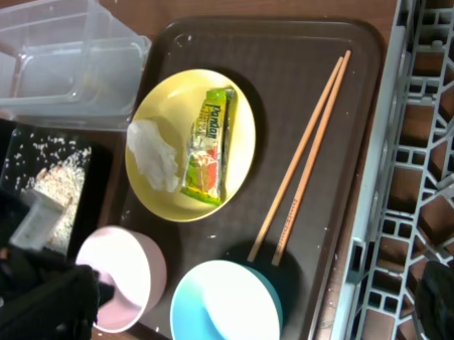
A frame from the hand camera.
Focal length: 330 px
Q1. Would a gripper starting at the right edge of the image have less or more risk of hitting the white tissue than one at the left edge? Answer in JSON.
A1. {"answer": "less"}

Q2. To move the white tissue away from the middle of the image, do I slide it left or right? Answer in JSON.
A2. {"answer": "left"}

